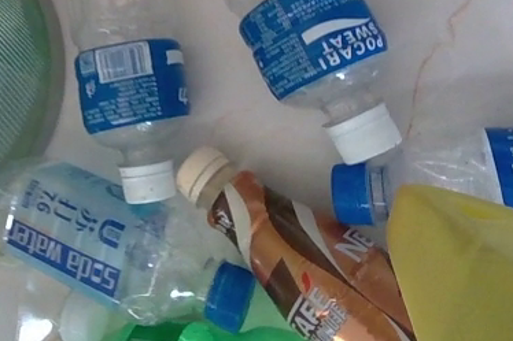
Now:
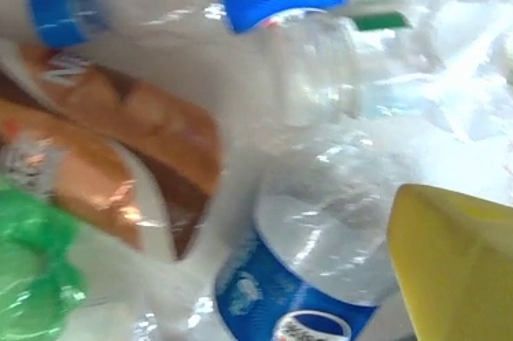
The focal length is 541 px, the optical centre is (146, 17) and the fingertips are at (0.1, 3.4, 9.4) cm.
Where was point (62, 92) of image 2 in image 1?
[350, 264]
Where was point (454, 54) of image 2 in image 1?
out of view
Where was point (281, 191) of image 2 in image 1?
out of view
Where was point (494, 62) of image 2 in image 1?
out of view
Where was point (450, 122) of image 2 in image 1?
out of view
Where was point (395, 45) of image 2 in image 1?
out of view
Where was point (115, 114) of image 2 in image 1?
[394, 296]
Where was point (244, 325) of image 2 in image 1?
out of view
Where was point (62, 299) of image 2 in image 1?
out of view
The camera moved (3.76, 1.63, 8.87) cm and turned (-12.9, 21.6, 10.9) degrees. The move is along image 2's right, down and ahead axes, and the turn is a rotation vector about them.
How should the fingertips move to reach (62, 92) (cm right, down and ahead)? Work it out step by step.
In image 1: (350, 264)
Lens distortion: small
With the camera's turn undone = (350, 264) rotated by (12.9, -21.6, -10.9) degrees = (158, 97)
Parallax in x = 158 - 62 = 96 px
Pixels from centre = 158 - 146 = 12 px
Depth = (focal length * move right - pixels from centre * move ahead) / parallax = (541 * 3.76 - 12 * 8.87) / 96 = (2034.16 - 106.44) / 96 = 1927.72 / 96 = 20.1 cm
Right of the camera = (x - centre x) * depth / focal length = (62 - 146) * 20.1 / 541 = -3.1 cm
Down from the camera = (y - centre y) * depth / focal length = (92 - 17) * 20.1 / 541 = 2.8 cm
From the fingertips = (right, down, depth) - fingertips = (-3.1, 2.8, 20.1) - (0.1, 3.4, 9.4) = (-3.2, -0.6, 10.7) cm
Is that point where the fingertips would close? no
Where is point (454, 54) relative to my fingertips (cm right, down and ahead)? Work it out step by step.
In image 1: out of view, so can't triangulate
Depth by eye: about 18.5 cm
Right of the camera = (x - centre x) * depth / focal length = (454 - 146) * 18.5 / 541 = 10.5 cm
Down from the camera = (y - centre y) * depth / focal length = (54 - 17) * 18.5 / 541 = 1.3 cm
From the fingertips = (right, down, depth) - fingertips = (10.5, 1.3, 18.5) - (0.1, 3.4, 9.4) = (10.4, -2.1, 9.1) cm
Is that point where the fingertips would close? no
